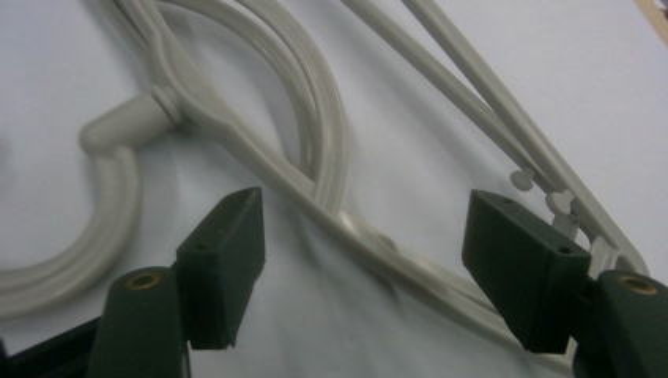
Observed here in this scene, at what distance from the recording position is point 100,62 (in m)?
0.128

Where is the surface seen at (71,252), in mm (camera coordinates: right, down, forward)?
(-79, 19, 103)

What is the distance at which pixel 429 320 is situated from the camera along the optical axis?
0.132m

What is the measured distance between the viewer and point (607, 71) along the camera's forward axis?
9.05 inches

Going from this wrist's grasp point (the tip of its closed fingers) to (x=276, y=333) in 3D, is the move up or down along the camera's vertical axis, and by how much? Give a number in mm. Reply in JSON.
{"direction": "down", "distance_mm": 40}

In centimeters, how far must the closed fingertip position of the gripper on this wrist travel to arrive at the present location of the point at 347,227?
1.2

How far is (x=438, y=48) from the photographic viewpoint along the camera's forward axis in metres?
0.188

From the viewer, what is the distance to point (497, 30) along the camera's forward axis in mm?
210

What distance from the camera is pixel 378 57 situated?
173 mm

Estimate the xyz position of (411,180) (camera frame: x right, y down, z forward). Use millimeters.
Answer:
(36, -4, 153)

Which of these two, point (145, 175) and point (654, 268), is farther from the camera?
point (654, 268)

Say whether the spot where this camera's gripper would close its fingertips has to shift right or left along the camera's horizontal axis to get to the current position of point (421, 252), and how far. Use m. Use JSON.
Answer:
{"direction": "right", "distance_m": 0.028}

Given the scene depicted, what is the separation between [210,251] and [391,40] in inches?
6.01

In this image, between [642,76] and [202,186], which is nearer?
[202,186]

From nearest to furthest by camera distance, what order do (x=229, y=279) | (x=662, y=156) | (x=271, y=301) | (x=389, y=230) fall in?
1. (x=229, y=279)
2. (x=271, y=301)
3. (x=389, y=230)
4. (x=662, y=156)

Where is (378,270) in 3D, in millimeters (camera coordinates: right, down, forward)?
(18, 30, 130)

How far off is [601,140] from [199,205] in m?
0.225

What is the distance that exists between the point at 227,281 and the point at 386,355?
0.079 meters

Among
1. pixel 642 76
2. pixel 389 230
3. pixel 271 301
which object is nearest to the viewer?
pixel 271 301

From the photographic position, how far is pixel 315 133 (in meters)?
0.133

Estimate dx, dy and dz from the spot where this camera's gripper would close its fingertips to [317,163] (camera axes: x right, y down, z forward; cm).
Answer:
(-1.5, -1.8, 1.6)

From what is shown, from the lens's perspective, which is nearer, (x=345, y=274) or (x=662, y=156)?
(x=345, y=274)

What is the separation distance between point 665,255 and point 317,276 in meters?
0.194

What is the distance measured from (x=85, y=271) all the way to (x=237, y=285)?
61mm

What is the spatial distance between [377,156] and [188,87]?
0.263 ft

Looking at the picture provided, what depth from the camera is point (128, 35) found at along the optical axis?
0.135 m

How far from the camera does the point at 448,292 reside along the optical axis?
0.133 m
